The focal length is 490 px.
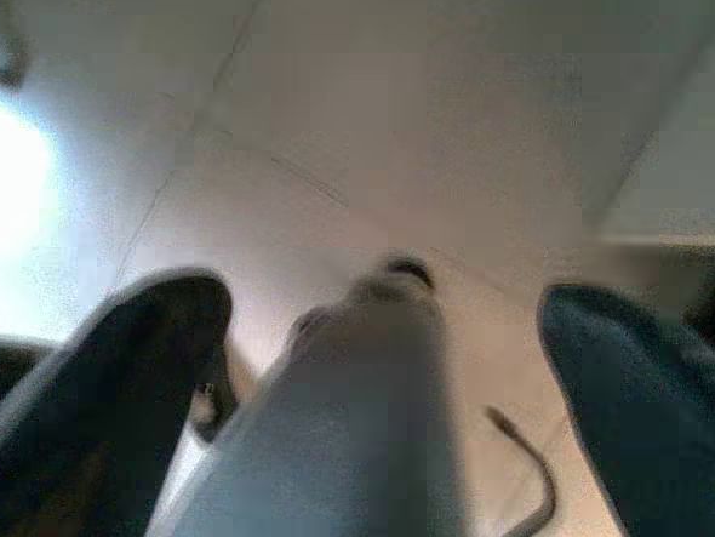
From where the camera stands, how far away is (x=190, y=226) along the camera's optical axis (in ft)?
2.046

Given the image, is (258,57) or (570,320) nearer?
(570,320)

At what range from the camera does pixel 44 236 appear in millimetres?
653

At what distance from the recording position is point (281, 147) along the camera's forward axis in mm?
599

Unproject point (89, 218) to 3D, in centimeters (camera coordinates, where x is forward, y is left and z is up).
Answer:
(64.1, 35.6, 6.6)

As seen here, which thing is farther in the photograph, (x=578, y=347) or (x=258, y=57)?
(x=258, y=57)

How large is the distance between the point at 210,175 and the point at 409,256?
0.882ft

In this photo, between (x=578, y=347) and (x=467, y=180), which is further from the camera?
(x=467, y=180)

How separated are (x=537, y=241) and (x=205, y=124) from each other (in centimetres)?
42.9

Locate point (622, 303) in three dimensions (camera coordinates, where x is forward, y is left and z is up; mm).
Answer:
(83, -44, -6)

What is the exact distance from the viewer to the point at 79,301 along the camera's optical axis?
655 millimetres

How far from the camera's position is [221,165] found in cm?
61.1

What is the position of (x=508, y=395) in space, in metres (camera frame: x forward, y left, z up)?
(0.598, -0.182, -0.154)

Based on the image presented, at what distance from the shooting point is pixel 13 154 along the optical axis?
0.647 metres

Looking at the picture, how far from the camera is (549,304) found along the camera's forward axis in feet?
0.323

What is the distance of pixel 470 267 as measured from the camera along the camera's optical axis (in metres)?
0.589

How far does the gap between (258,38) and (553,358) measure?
59.6 centimetres

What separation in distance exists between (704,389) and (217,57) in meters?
0.639

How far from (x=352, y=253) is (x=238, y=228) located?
0.485 ft

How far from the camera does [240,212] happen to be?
614mm

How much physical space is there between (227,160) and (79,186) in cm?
20.8
